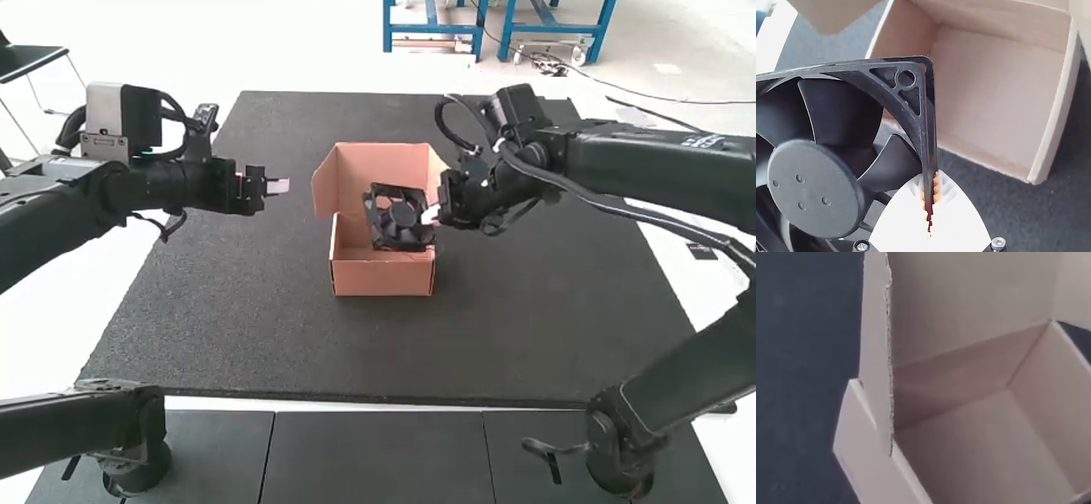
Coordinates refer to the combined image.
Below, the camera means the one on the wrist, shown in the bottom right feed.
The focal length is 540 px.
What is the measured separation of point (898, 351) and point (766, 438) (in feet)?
0.411

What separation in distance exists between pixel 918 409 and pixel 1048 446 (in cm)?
12.0

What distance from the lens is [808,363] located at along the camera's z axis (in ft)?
1.409

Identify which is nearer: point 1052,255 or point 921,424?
point 1052,255

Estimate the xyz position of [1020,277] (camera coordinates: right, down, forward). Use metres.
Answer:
(0.067, -0.069, 0.357)

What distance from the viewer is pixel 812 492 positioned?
364 millimetres

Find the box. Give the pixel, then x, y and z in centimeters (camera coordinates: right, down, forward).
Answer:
(988, 462), at (5.2, 6.7, 41.7)

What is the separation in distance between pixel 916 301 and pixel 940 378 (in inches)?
3.21

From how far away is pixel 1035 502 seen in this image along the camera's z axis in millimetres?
407

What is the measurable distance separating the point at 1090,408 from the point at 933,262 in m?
0.169

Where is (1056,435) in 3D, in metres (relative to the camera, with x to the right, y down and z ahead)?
(0.110, 0.047, 0.427)

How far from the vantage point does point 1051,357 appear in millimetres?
408

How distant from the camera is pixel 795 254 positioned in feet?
1.661

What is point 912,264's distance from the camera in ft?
0.996

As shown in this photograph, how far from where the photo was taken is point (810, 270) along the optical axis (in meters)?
0.497

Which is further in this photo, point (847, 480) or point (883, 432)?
point (847, 480)

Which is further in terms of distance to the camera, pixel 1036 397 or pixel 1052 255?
pixel 1036 397

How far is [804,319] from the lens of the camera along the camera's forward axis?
458 mm
